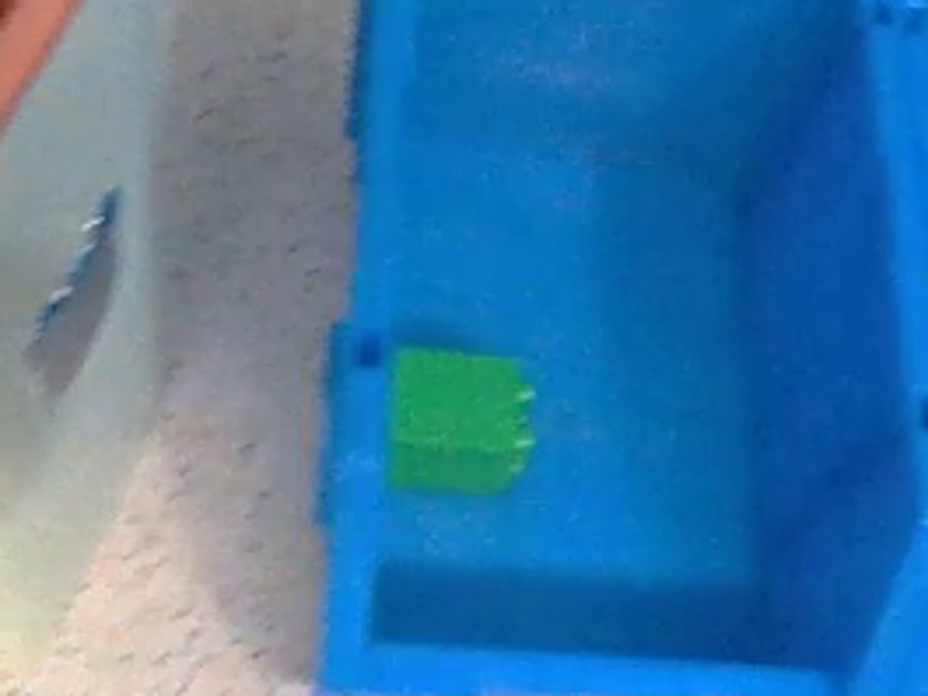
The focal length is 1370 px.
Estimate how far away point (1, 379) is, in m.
0.265
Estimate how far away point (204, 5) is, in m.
0.483
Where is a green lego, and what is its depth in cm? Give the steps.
Location: (456, 403)
Edge pixels: (459, 492), (463, 356)
Apparent size = sqrt((463 - 459)**2 + (492 - 356)**2) = 136 px
True size ~ 4.2 cm
Depth = focal length * true size / apparent size = 1370 * 4.2 / 136 = 42.3 cm
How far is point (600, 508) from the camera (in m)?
0.437
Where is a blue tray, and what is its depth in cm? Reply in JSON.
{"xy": [870, 236], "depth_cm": 38.0}
